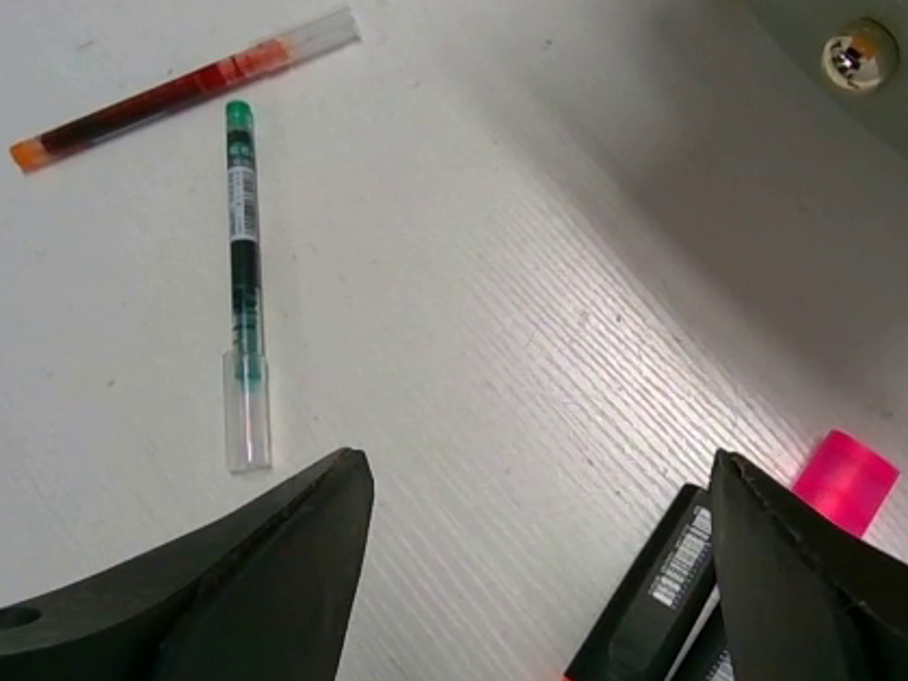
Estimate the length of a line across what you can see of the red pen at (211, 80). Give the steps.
True span ~ 14.2 cm
Opposite edges: (13, 161), (353, 23)
Span in pixels = sqrt((353 - 13)**2 + (161 - 23)**2) = 367 px
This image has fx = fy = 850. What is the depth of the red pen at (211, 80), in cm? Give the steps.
Distance = focal length * true span / span in pixels = 850 * 14.2 / 367 = 32.9 cm
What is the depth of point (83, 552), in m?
0.289
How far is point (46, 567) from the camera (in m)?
0.288
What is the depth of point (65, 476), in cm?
29.6
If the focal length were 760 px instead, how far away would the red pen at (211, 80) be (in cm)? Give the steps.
Distance = focal length * true span / span in pixels = 760 * 14.2 / 367 = 29.4 cm
